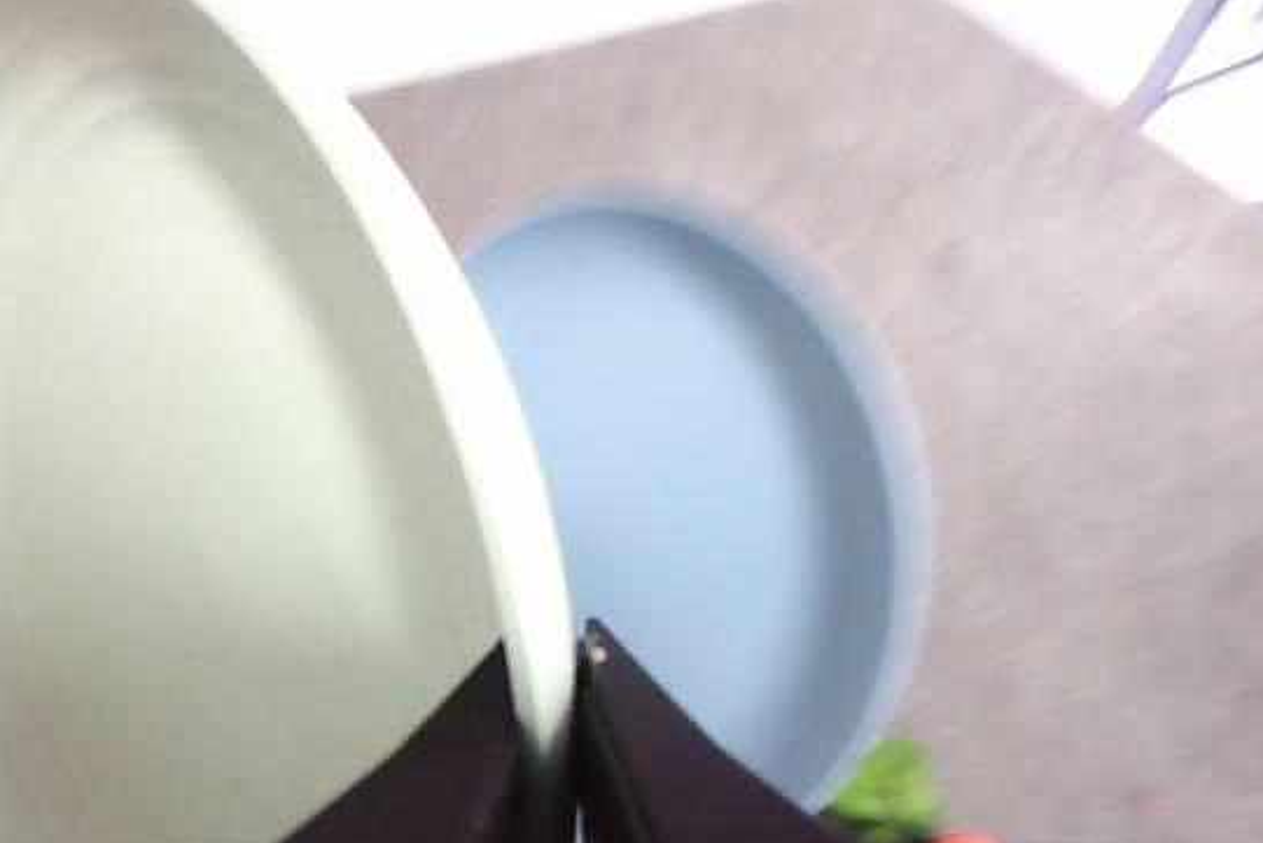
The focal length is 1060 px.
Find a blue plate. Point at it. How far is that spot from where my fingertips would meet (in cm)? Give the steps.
Where the fingertips would meet: pixel (556, 657), depth ≈ 13.3 cm
Blue plate: pixel (727, 510), depth ≈ 31.2 cm
Ahead = object depth − fingertip depth = 31.2 − 13.3 = 17.9 cm
Right of the fingertips ≈ 5.0 cm
Down from the fingertips ≈ -0.7 cm
Total distance = √(ahead² + right² + down²) = √(17.9² + 5.0² + (-0.7)²) = 18.6 cm
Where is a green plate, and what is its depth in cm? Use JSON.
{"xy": [166, 419], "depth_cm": 17.6}
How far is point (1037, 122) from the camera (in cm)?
73.9
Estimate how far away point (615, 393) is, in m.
0.334
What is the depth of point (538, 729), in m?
0.102
